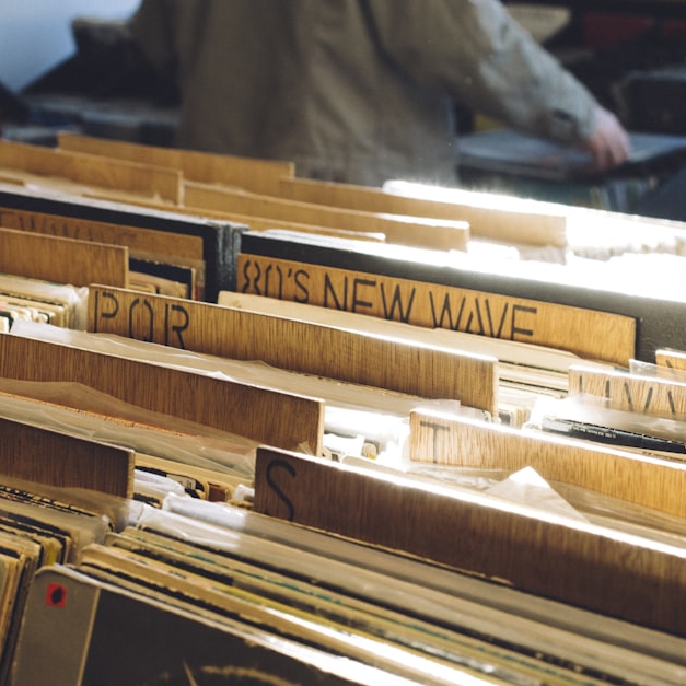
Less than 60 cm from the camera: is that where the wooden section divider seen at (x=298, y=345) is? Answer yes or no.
no
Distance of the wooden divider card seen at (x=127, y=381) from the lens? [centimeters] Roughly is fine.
about 126 cm
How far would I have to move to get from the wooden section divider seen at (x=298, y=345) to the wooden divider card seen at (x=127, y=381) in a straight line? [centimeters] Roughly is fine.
about 14 cm
